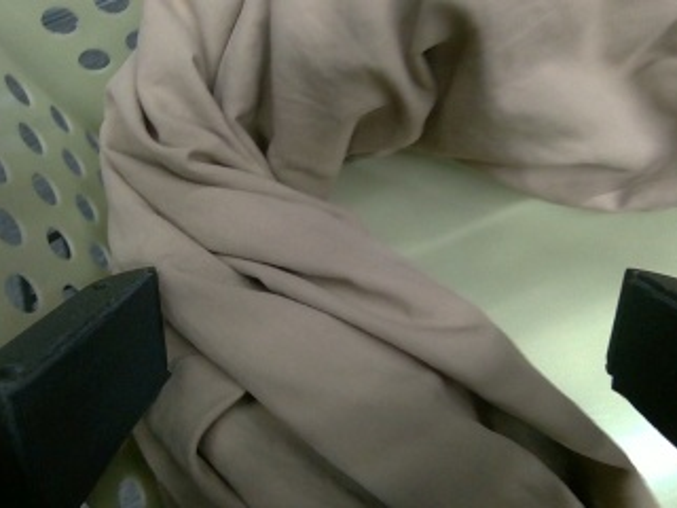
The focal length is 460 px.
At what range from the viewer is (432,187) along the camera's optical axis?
162mm

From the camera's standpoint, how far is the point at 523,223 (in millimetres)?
158

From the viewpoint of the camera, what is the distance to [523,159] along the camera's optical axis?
106 mm

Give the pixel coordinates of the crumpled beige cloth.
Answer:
(320, 318)

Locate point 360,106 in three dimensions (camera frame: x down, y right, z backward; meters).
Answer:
(-0.032, 0.005, -0.101)

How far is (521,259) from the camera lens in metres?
0.157

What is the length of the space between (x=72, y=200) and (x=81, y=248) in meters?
0.024

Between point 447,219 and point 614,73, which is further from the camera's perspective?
point 447,219

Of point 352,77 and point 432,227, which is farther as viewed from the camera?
point 432,227

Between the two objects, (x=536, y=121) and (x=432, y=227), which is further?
(x=432, y=227)

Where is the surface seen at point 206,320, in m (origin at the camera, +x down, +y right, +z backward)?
(0.012, -0.025, -0.086)

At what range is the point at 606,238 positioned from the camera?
0.512 ft

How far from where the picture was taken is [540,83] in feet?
0.311

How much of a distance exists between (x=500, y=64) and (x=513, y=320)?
0.091 meters

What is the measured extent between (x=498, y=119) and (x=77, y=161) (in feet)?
0.380

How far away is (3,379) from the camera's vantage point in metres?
0.055

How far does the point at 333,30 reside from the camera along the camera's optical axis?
0.090 m

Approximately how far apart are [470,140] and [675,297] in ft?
0.180
